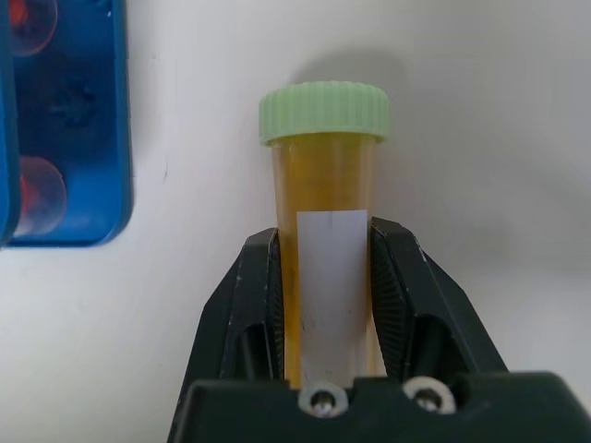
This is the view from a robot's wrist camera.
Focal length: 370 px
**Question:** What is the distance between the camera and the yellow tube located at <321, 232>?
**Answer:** I'd estimate 0.083 m.

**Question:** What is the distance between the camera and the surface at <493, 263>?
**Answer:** I'd estimate 0.104 m.

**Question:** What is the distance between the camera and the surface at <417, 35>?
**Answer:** I'd estimate 0.103 m.

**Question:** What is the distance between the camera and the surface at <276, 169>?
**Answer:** I'd estimate 0.090 m.

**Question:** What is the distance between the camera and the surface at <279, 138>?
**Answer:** I'd estimate 0.084 m.

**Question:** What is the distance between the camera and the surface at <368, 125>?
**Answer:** I'd estimate 0.082 m.

